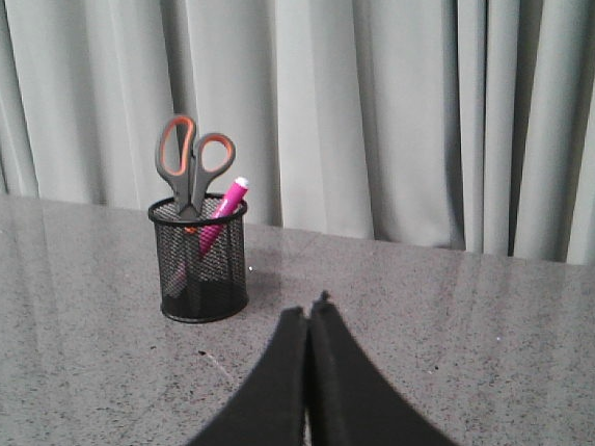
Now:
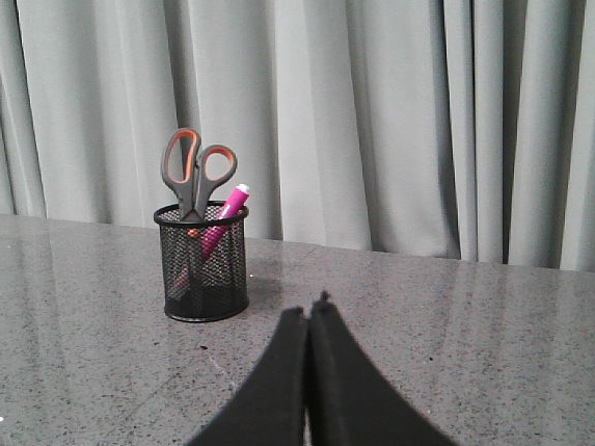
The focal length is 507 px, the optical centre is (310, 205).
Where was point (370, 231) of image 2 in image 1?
[372, 218]
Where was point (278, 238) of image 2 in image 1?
[278, 224]
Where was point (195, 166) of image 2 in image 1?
[191, 156]
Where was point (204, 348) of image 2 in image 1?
[202, 354]
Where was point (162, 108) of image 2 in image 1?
[157, 87]
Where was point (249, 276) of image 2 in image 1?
[248, 270]
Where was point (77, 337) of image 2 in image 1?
[71, 338]
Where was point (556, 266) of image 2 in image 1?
[563, 258]
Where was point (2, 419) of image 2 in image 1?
out of view
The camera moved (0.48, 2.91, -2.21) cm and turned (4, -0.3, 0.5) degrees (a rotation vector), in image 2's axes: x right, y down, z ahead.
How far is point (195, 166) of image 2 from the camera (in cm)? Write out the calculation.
Same point in image 1: (191, 156)
Lens distortion: small
Without the rotation = (191, 156) rotated by (-4, 0.3, -0.5) degrees = (194, 193)
Parallax in y = 193 - 166 = 27 px
Pixels from centre = 193 - 205 = -12 px
Depth = (focal length × move down - pixels from centre × move ahead) / parallax = (507 × 2.91 - (-12) × (-2.21)) / 27 = (1475.37 - 26.52) / 27 = 1448.85 / 27 = 53.7 cm
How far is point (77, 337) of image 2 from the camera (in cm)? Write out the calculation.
Same point in image 1: (71, 338)
Lens distortion: small
Without the rotation = (71, 338) rotated by (-4, 0.3, -0.5) degrees = (71, 378)
Parallax in y = 378 - 337 = 41 px
Pixels from centre = 378 - 205 = 173 px
Depth = (focal length × move down - pixels from centre × move ahead) / parallax = (507 × 2.91 - 173 × (-2.21)) / 41 = (1475.37 - (-382.33)) / 41 = 1857.7 / 41 = 45.3 cm
